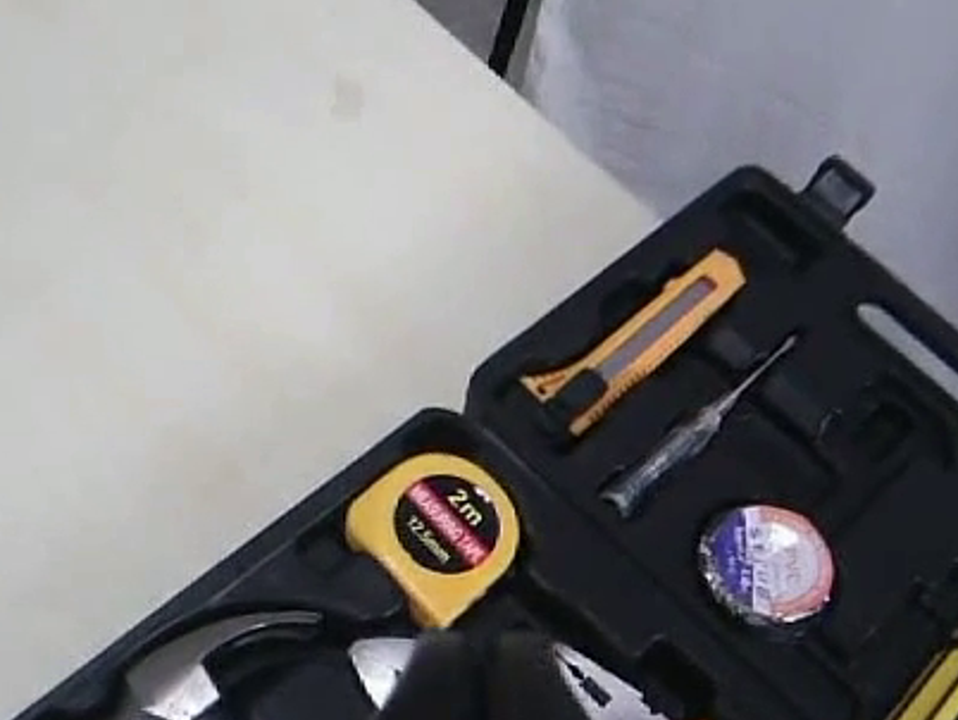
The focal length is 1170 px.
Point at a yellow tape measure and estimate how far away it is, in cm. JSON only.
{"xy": [432, 520], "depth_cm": 44.1}
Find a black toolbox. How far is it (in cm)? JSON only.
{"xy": [935, 475], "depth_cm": 51.1}
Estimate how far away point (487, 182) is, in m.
0.573
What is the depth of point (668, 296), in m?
0.534
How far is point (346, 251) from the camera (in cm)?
53.4
